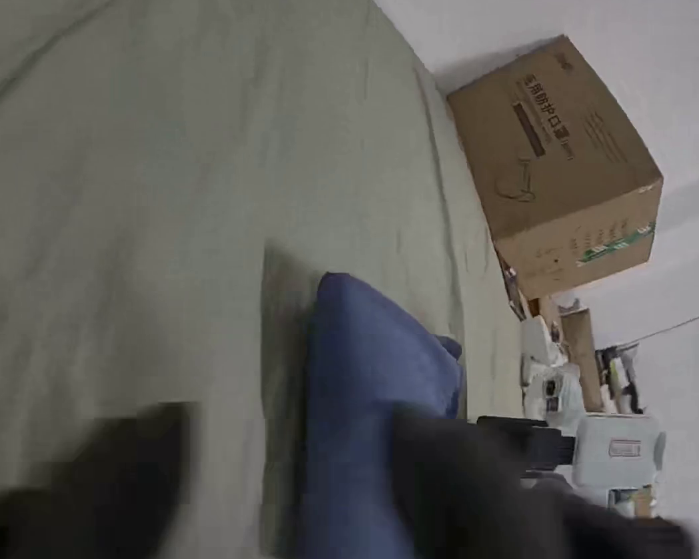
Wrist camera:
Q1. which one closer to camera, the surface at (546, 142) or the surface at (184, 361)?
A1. the surface at (184, 361)

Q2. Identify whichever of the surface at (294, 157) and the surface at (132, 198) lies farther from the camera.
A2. the surface at (294, 157)

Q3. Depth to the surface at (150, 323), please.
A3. 14.6 centimeters

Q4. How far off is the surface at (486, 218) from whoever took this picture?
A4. 97.6 centimeters

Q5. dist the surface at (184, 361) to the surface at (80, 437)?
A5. 5.9 centimeters

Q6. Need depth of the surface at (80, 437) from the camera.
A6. 10.5 centimeters

